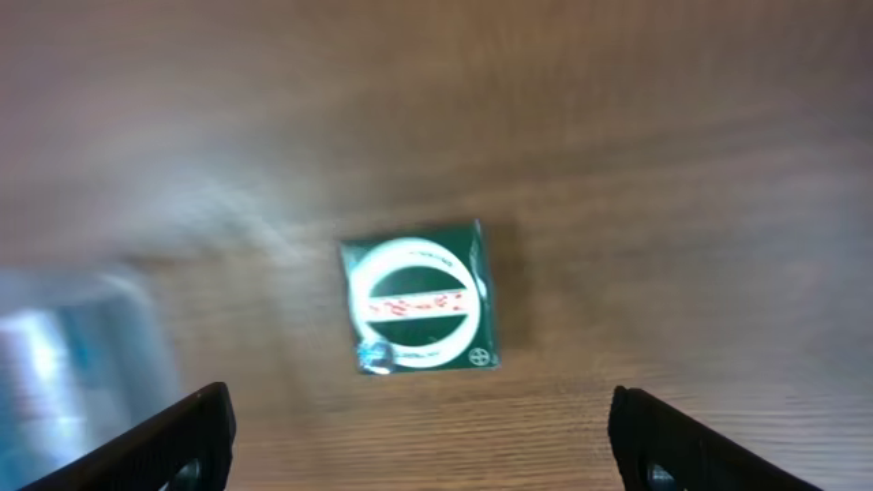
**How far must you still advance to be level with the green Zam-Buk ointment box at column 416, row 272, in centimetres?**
Around 9.8 centimetres

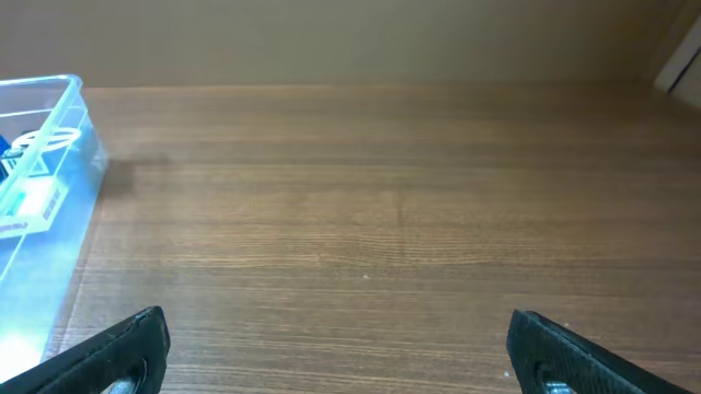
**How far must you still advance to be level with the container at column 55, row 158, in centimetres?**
Around 24.8 centimetres

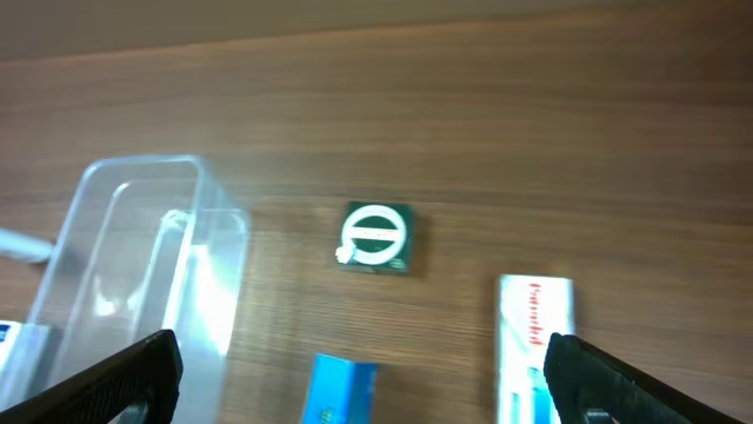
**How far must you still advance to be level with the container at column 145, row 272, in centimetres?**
Around 27.0 centimetres

